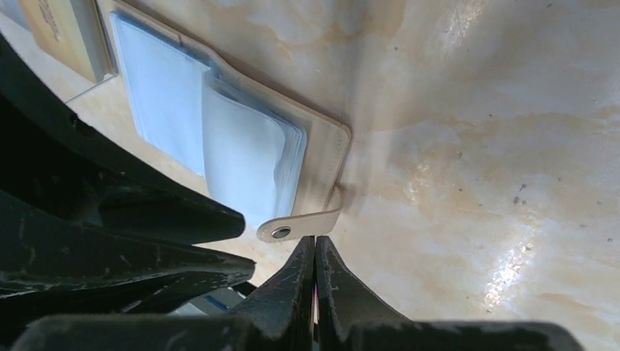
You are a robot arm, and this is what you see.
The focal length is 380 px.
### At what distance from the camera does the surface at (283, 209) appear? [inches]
8.8 inches or so.

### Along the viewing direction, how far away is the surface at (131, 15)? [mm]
The depth is 207 millimeters.

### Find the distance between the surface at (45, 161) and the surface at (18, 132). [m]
Estimated: 0.012 meters.

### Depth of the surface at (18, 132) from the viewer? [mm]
That's 105 millimeters.

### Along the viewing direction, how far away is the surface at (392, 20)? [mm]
Maybe 133 millimeters.

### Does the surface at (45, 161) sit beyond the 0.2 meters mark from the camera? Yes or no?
No.

